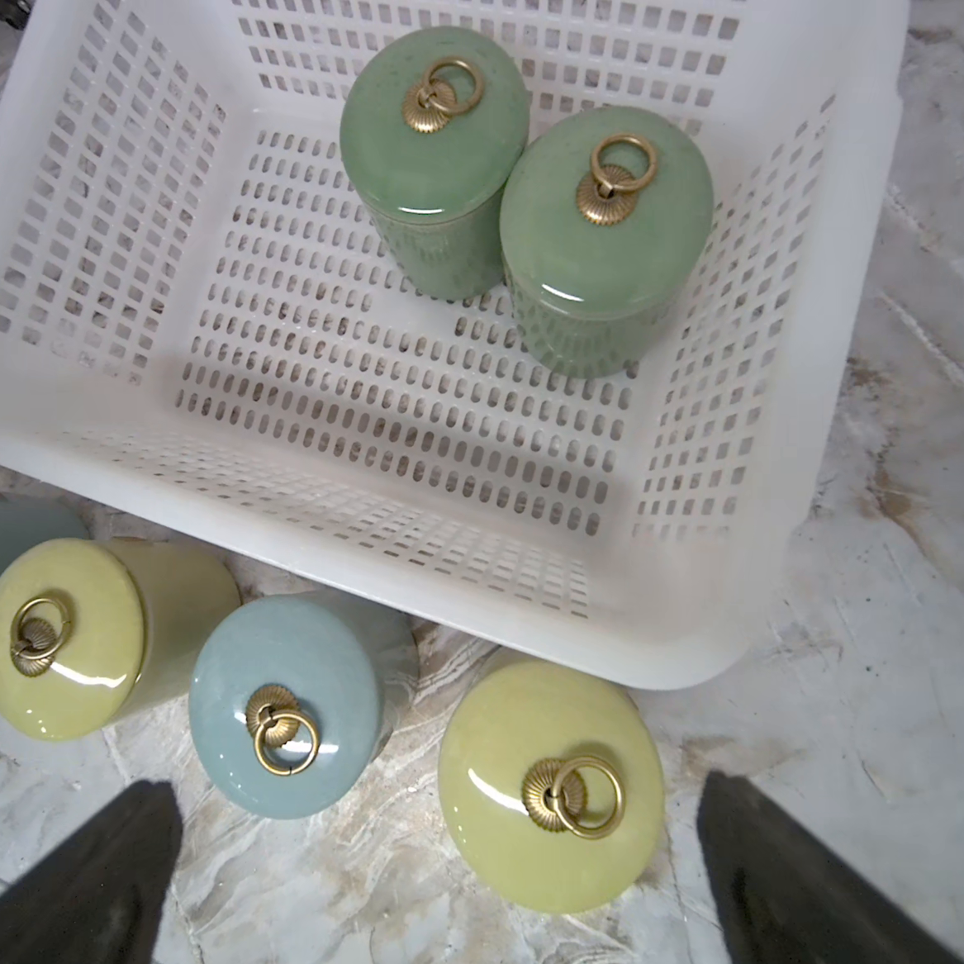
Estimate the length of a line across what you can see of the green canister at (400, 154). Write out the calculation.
Real size ≈ 6.9 cm
Edges: (340, 144), (509, 173)
Apparent size = √((509 − 340)² + (173 − 144)²) = 171 px
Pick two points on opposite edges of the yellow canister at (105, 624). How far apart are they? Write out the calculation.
Real size ≈ 7.3 cm
Edges: (71, 538), (140, 709)
Apparent size = √((140 − 71)² + (709 − 538)²) = 184 px
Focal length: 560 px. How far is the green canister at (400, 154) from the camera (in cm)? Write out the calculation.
Distance = focal length × real size ÷ apparent size = 560 × 6.9 ÷ 171 = 22.6 cm
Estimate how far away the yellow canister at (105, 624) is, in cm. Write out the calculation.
Distance = focal length × real size ÷ apparent size = 560 × 7.3 ÷ 184 = 22.2 cm
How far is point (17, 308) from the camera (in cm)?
25.3
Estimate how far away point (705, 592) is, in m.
0.189
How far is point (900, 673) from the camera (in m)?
0.258
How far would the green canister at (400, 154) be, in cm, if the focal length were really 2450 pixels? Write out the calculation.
Distance = focal length × real size ÷ apparent size = 2450 × 6.9 ÷ 171 = 98.9 cm
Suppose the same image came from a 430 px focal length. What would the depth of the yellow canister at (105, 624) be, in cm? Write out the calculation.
Distance = focal length × real size ÷ apparent size = 430 × 7.3 ÷ 184 = 17.1 cm
